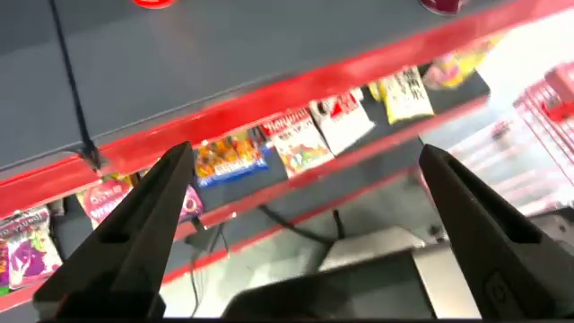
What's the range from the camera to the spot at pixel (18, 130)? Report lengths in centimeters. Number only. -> 27.8
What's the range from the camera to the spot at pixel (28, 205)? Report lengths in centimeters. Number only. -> 29.2
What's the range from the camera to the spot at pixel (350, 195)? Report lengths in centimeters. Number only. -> 110.3
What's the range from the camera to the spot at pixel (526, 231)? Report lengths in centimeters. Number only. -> 8.3
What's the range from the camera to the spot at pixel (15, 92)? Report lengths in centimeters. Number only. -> 29.2
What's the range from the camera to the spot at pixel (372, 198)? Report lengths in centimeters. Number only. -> 120.4
